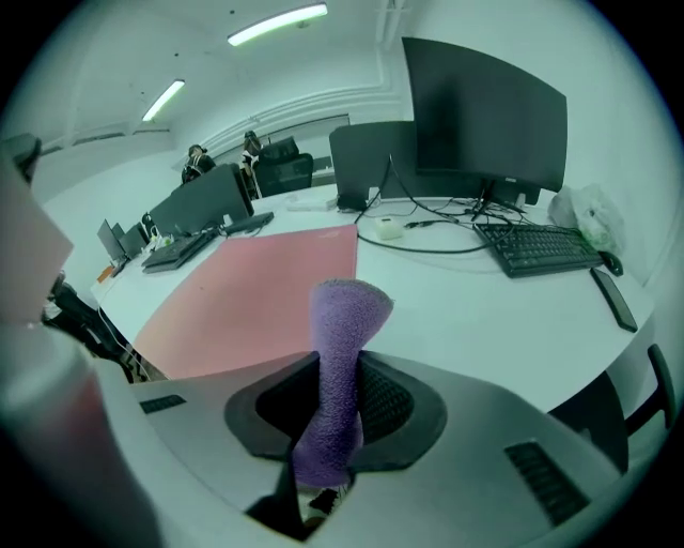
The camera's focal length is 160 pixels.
* **camera-to-pixel 421,269 distance (centimetres):** 23
* **camera-to-purple cloth at pixel 336,364 distance (centimetres):** 9
* **camera-to-pixel 412,174 distance (centimetres):** 44
* **camera-to-pixel 357,412 distance (centimetres):** 8
* **camera-to-pixel 300,343 distance (centimetres):** 17
* **camera-to-pixel 434,138 distance (centimetres):** 29
* **far object pixel 453,356 vs pixel 390,280:** pixel 390,280
